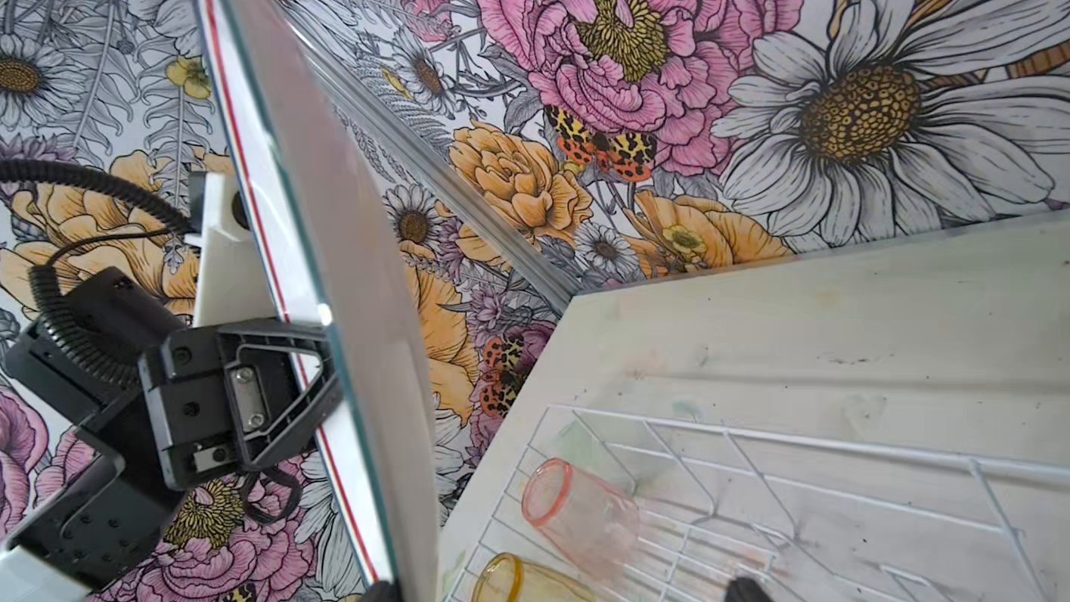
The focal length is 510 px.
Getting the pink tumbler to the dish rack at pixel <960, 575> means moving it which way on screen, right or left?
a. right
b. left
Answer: a
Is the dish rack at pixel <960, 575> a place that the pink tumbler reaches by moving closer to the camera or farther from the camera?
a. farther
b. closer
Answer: b
